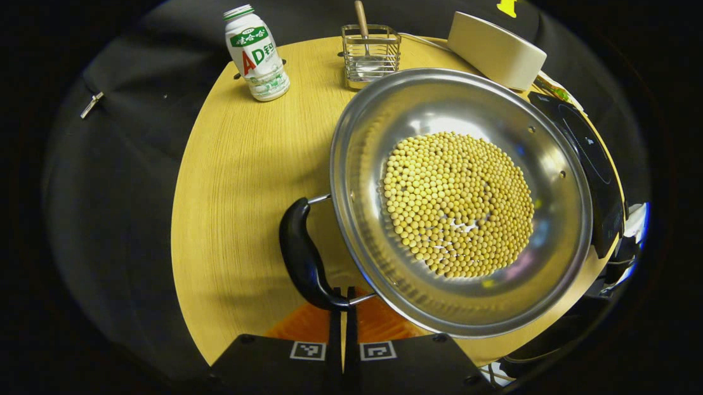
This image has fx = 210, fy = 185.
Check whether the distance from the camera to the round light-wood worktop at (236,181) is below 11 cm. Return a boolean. false
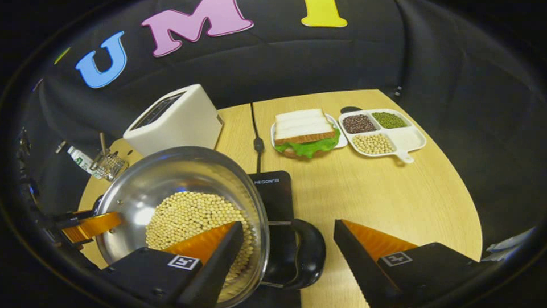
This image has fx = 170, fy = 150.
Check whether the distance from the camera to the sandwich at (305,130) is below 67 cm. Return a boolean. true
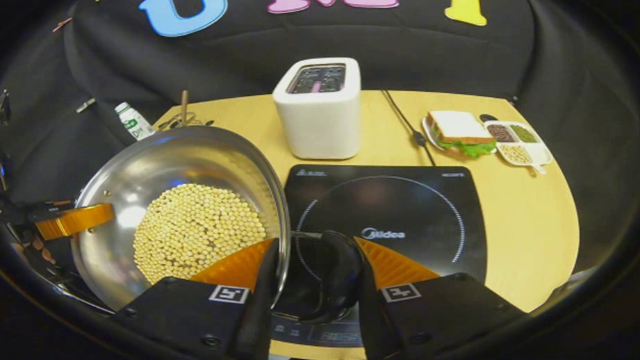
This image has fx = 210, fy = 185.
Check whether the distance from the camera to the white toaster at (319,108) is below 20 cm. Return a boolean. false
